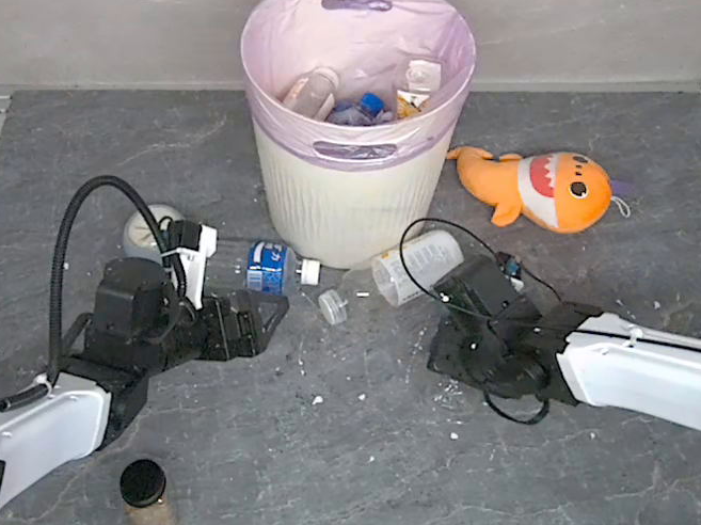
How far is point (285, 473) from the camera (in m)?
0.861
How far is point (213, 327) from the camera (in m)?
0.791
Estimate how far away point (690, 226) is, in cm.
106.9
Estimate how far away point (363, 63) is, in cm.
103.5
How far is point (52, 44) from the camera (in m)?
1.189
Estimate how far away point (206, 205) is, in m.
1.092
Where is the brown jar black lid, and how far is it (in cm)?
(143, 487), 75.8 cm
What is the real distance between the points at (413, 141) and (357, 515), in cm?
40.6
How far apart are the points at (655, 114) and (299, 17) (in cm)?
61.4
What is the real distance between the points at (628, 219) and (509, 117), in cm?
23.9
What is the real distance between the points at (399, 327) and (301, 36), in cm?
38.5
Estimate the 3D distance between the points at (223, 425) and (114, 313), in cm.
26.9
